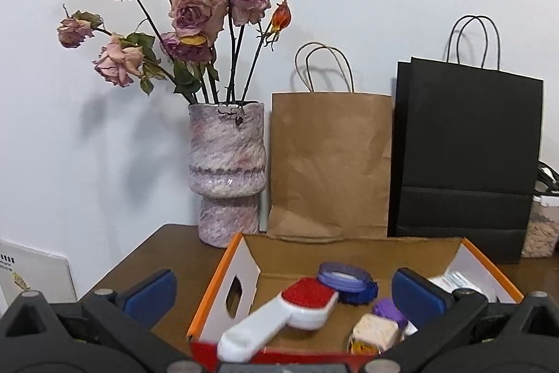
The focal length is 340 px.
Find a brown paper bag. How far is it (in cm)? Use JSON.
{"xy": [330, 141], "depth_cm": 54.6}
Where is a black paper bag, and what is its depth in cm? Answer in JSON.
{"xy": [466, 127], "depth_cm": 46.7}
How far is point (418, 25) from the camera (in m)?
0.531
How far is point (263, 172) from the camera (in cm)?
56.5
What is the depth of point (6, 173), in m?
0.728
